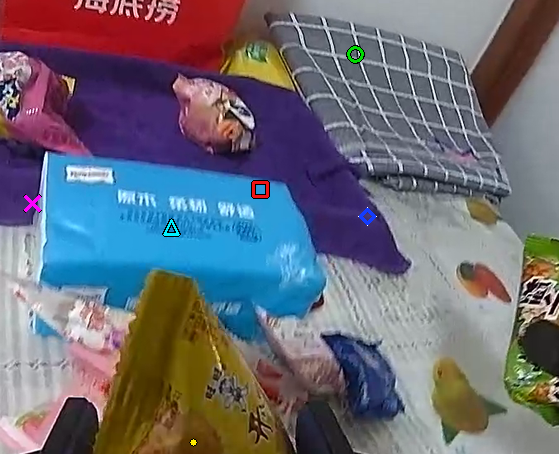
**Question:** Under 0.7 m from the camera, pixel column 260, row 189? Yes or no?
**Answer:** yes

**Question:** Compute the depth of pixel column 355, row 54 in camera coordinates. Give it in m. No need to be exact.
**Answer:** 0.60 m

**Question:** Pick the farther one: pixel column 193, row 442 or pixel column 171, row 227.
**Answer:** pixel column 171, row 227

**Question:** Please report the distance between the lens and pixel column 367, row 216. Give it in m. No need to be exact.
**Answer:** 0.39 m

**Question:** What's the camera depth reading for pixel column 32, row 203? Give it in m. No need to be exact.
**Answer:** 0.28 m

